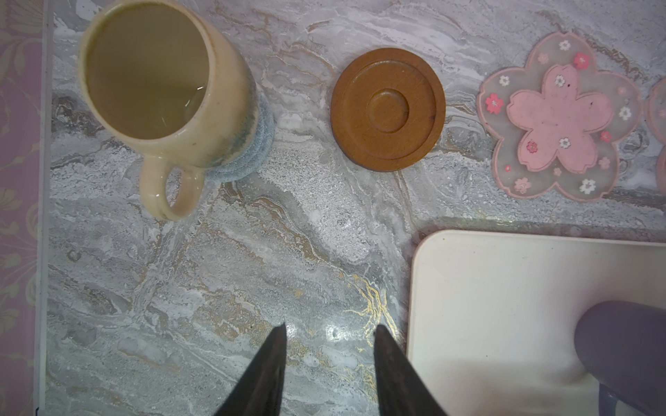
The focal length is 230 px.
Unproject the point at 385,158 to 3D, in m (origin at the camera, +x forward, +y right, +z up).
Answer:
(0.225, 0.053, 0.040)

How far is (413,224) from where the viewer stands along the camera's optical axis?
0.771ft

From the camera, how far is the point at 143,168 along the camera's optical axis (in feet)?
0.507

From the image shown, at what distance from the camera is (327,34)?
0.234 metres

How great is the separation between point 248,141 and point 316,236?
0.345 feet

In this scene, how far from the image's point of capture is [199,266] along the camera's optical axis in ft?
0.788

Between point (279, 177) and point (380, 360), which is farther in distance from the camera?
point (279, 177)

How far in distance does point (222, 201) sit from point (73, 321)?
0.197m

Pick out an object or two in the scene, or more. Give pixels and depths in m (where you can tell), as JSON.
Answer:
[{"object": "tray", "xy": [505, 288], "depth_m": 0.231}, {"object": "blue-grey woven coaster", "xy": [248, 158]}, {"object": "olive-yellow cup", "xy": [151, 79], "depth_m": 0.180}]

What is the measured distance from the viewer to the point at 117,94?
0.159 m

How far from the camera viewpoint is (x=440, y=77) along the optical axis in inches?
9.14

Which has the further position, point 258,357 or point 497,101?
point 497,101

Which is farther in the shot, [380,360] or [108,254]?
[108,254]

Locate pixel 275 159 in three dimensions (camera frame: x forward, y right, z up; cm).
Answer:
(23.7, -5.6, 4.2)

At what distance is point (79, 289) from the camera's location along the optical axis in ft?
0.797

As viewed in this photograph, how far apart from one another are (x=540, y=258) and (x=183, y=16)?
1.136 feet

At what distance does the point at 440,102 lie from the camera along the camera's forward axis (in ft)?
0.727

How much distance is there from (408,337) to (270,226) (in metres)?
0.170
